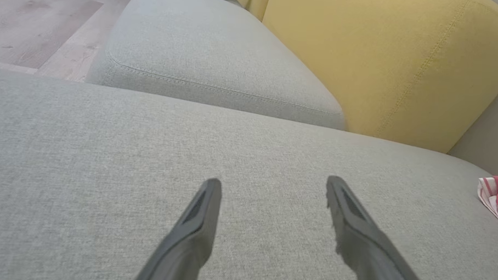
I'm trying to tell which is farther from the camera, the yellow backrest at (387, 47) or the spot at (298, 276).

The yellow backrest at (387, 47) is the more distant one.

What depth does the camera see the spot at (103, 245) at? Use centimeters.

Its depth is about 15.3 cm.

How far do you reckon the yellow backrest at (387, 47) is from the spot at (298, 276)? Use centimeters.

That's roughly 62.6 cm.

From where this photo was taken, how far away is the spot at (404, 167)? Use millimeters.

Roughly 368 mm.

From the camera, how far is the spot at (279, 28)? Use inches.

That's 49.2 in.

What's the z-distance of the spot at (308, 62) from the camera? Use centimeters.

I'd say 95.0 cm.

